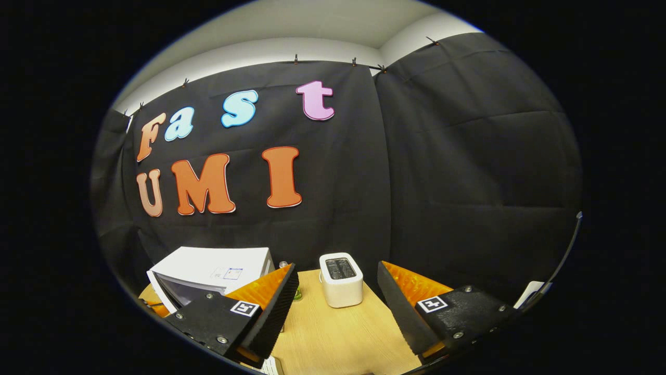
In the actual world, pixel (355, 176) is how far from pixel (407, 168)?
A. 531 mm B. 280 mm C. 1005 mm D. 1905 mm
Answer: B
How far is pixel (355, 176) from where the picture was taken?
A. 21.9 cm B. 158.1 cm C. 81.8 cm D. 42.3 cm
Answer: C
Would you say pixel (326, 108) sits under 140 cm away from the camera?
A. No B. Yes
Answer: B
